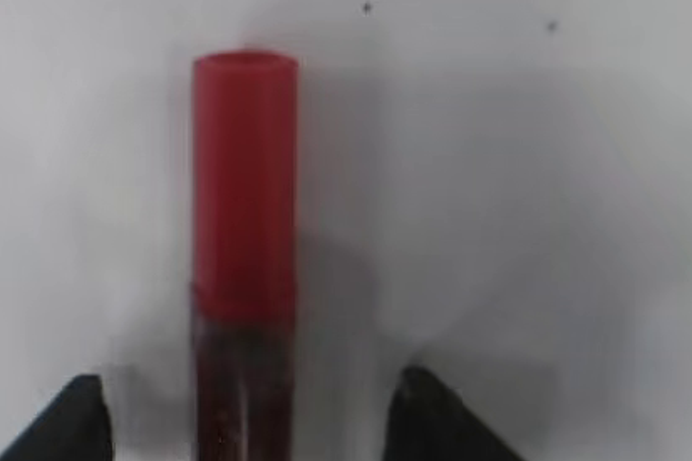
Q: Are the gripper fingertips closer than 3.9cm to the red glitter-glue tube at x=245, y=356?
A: yes
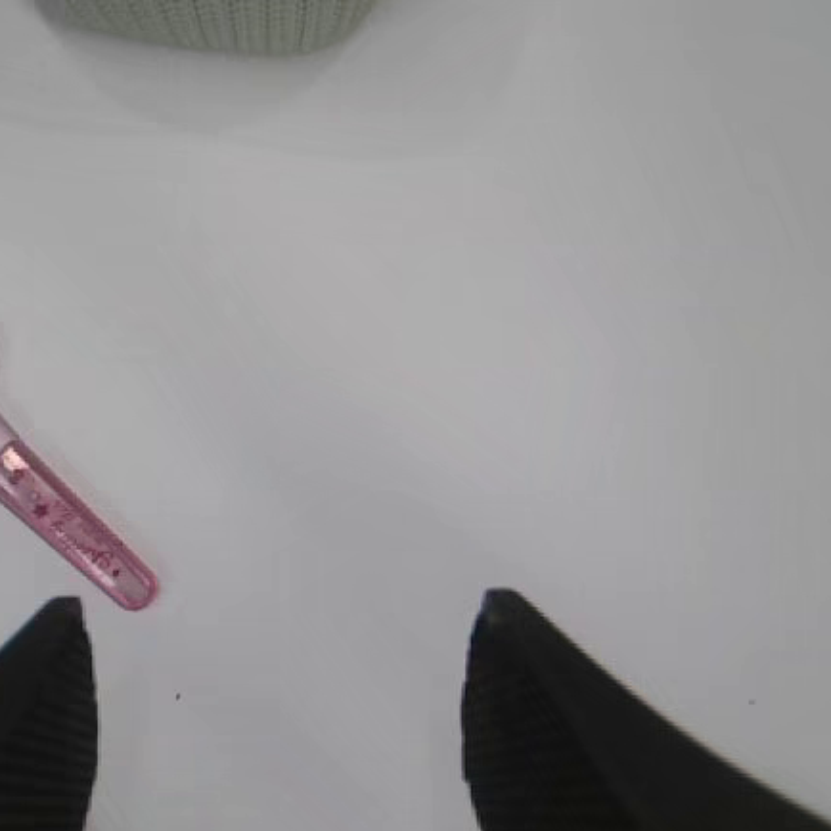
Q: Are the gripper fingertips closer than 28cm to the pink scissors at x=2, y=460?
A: yes
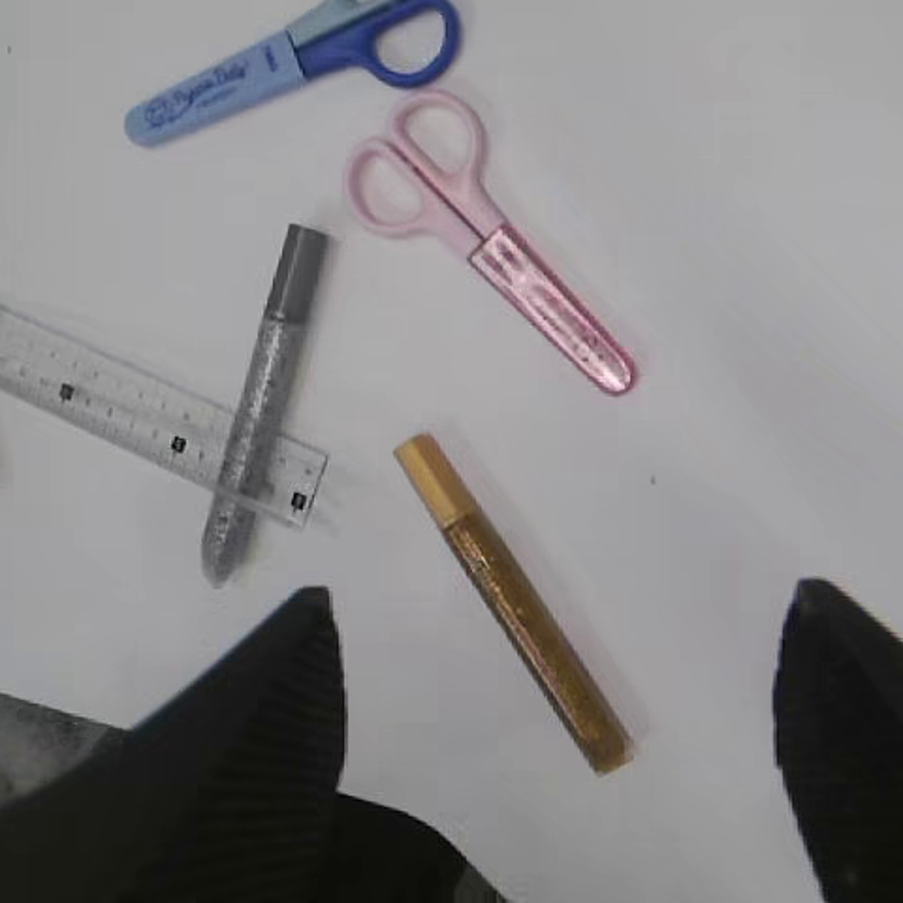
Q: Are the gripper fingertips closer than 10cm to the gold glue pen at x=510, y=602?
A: no
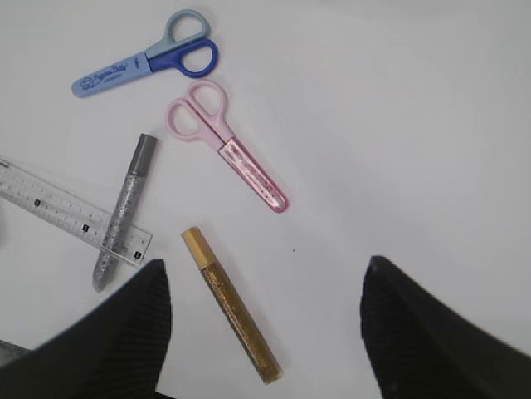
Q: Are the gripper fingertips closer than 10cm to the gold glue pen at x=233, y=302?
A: no
